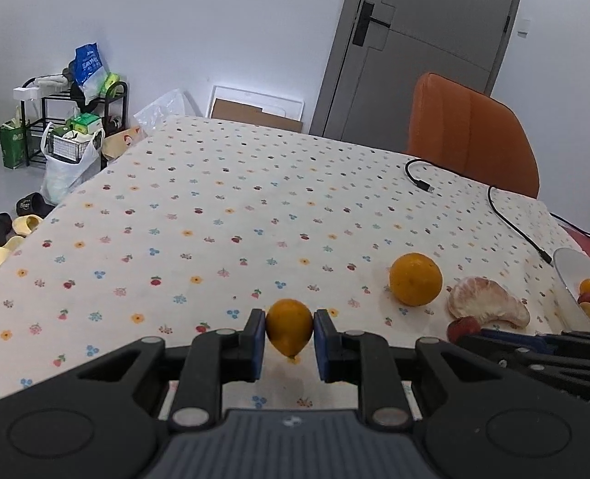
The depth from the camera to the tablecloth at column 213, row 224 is 26.2 cm.
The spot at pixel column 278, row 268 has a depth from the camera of 23.9 cm.
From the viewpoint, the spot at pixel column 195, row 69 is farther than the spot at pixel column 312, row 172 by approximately 111.3 cm.
